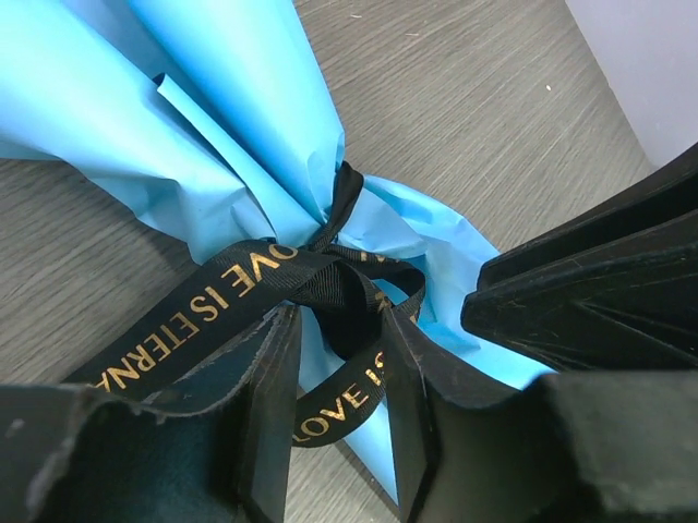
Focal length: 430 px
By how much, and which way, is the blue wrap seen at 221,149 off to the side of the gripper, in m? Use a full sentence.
The horizontal offset in the image from the tool tip to the blue wrap seen at 221,149 is 0.035 meters left.

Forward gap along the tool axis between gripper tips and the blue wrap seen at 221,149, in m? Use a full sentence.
Only counting the approach direction, the blue wrap seen at 221,149 is forward of the fingertip plane by 0.027 meters.

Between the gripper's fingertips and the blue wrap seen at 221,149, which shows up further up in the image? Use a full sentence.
The blue wrap seen at 221,149 is further up in the image.

